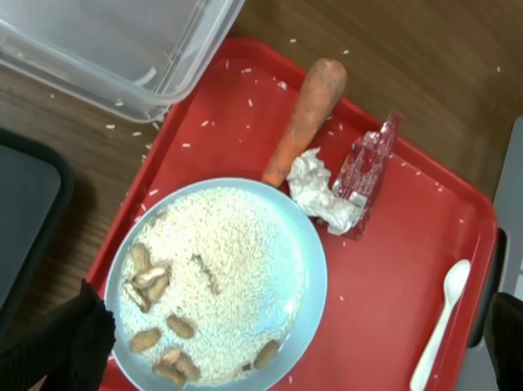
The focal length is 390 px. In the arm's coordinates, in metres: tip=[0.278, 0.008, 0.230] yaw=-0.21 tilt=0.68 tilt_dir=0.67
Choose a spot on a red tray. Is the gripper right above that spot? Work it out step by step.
Red tray: at (431, 229)
Going straight down, the gripper lands at: (158, 229)
Error right in the picture ≈ 0.299 m
Error up in the picture ≈ -0.011 m
Picture right, in the arm's axes = (cos(yaw), sin(yaw)) = (cos(-0.21), sin(-0.21)) = (0.978, -0.208)
Picture up, in the arm's axes = (-sin(yaw), cos(yaw)) = (0.208, 0.978)
Move = error right * picture right + error up * picture up = 0.299 * (0.978, -0.208) + (-0.011) * (0.208, 0.978) = (0.290, -0.073) m
Goal = tip + move = (0.278, 0.008) + (0.290, -0.073) = (0.568, -0.065) m
Distance to move = sqrt(0.290^2 + (-0.073)^2) = 0.299 m
Lined up (within 0.02 m)? 0.299 >= 0.02, so no
